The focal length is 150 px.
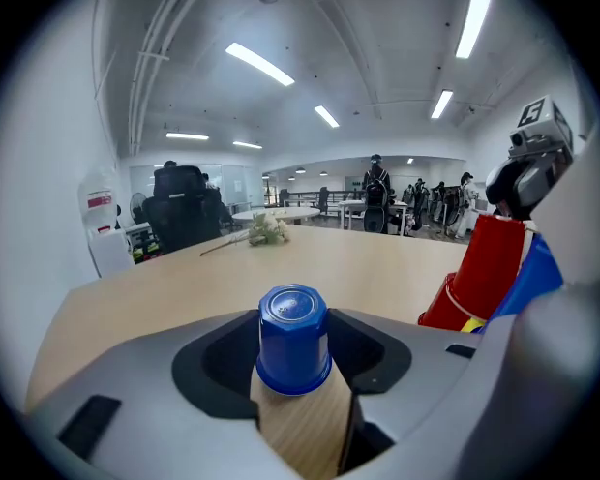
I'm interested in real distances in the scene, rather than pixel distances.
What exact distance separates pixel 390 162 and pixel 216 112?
5.863 metres

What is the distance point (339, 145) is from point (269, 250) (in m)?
5.443

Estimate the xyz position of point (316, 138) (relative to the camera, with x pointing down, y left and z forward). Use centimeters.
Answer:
(-365.3, -62.9, 464.4)

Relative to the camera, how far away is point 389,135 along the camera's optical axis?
12.137 ft

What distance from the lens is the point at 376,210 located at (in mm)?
2176

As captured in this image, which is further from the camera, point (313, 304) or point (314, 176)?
point (314, 176)

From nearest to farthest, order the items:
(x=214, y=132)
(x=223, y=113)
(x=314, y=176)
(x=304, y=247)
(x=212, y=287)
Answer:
(x=212, y=287)
(x=304, y=247)
(x=223, y=113)
(x=214, y=132)
(x=314, y=176)

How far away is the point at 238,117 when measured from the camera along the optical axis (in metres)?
3.599

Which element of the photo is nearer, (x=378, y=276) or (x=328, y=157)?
(x=378, y=276)

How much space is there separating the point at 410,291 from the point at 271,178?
641.5 cm

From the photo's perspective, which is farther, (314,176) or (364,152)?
(314,176)

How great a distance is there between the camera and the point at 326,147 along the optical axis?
15.413 feet

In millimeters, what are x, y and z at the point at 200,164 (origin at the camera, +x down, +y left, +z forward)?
(-2555, 3305, 3986)

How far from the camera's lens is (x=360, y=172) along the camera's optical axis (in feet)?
16.443

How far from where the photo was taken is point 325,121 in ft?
13.396

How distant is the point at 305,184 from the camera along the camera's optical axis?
5.851m

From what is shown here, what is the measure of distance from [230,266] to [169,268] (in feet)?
0.647

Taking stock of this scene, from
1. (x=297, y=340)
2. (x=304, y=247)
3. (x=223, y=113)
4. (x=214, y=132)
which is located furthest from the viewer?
(x=214, y=132)

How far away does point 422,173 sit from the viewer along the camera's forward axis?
4021 millimetres

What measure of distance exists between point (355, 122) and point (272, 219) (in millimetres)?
5443

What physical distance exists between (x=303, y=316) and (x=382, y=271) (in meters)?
0.282

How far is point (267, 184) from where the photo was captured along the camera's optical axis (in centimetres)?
575.7

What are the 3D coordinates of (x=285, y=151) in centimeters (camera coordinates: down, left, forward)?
(-352.1, 57.9, 525.6)
